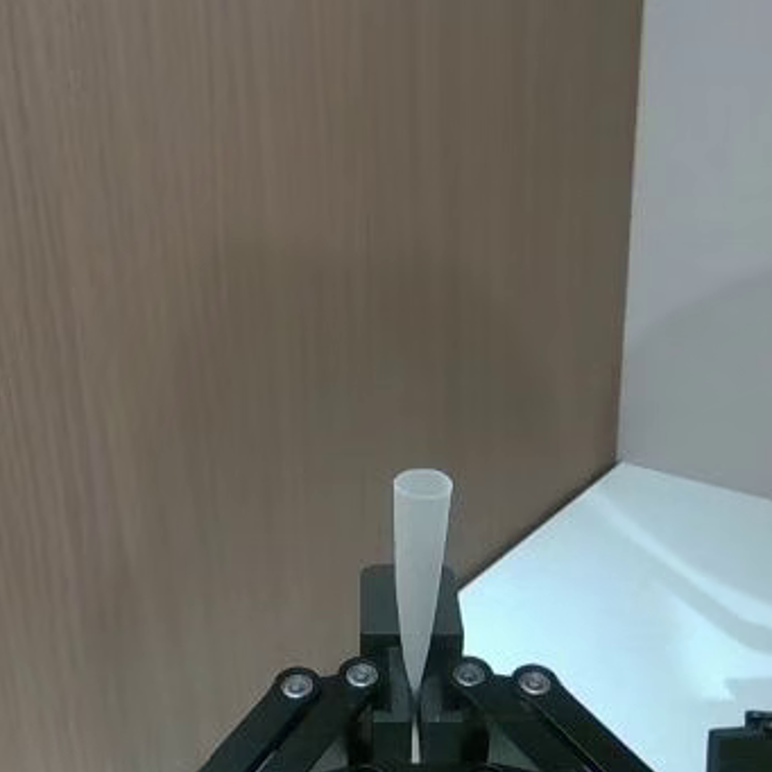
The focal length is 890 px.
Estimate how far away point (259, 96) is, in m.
0.423
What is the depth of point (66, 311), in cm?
36.6
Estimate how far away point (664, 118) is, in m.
0.738
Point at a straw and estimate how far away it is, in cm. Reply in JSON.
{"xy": [422, 553], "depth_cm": 15.6}
